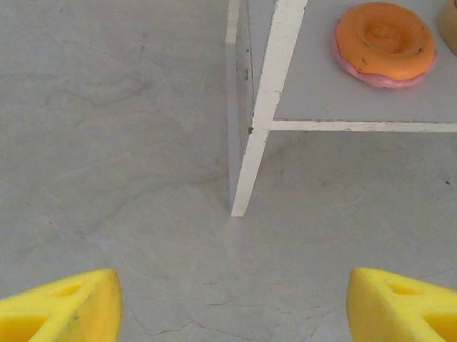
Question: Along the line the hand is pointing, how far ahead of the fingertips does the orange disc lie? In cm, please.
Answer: 16.5

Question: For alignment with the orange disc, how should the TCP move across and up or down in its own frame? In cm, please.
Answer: 8.8 to the right, then 2.0 up

